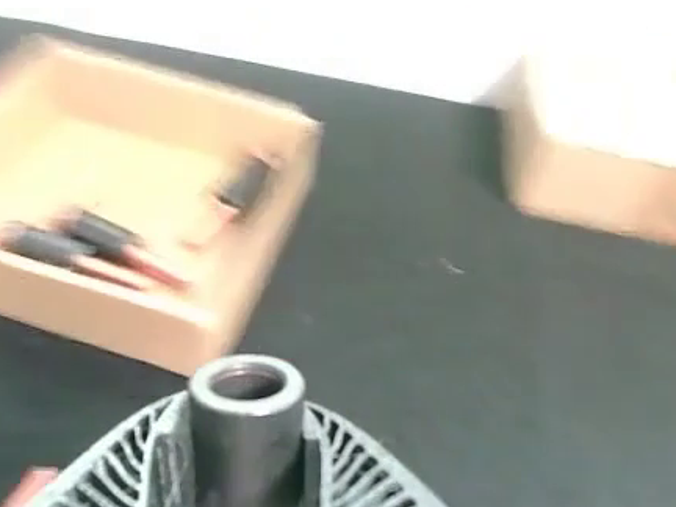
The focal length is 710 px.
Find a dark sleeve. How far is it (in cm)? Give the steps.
Pixel: (243, 487)
Opposite edges: (194, 471), (302, 471)
Span in the image = 302 − 194 = 108 px
Actual span ≈ 1.9 cm
Distance from the camera = focal length × actual span ÷ span in the image = 710 × 1.9 ÷ 108 = 12.5 cm
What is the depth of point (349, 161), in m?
0.43
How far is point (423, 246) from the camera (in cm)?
38.9
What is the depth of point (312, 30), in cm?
46.9
